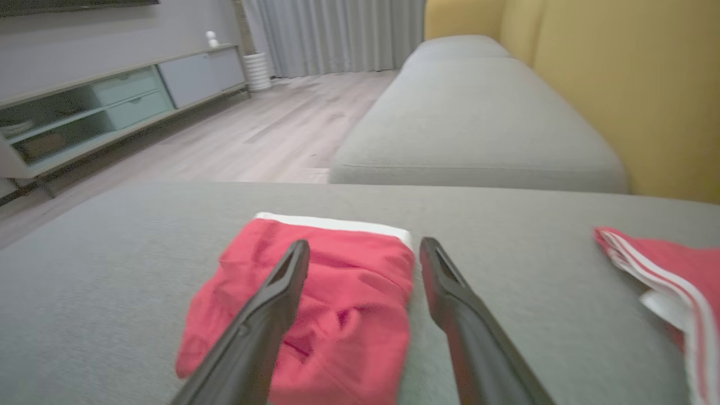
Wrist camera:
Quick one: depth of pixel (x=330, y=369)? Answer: 5.7in
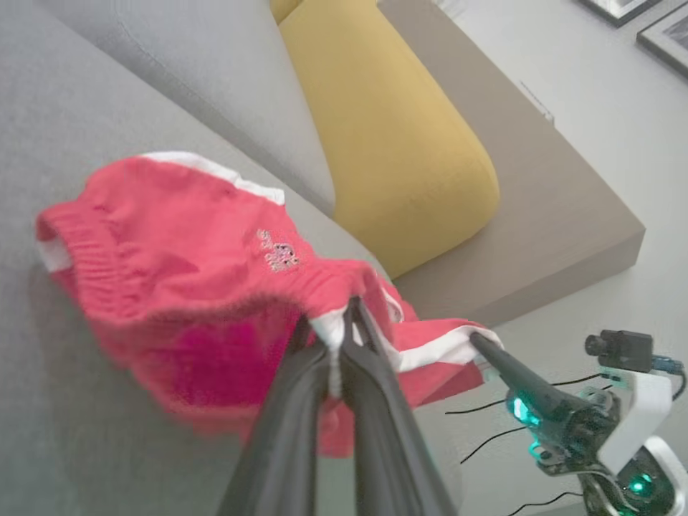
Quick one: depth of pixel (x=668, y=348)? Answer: 36.9in
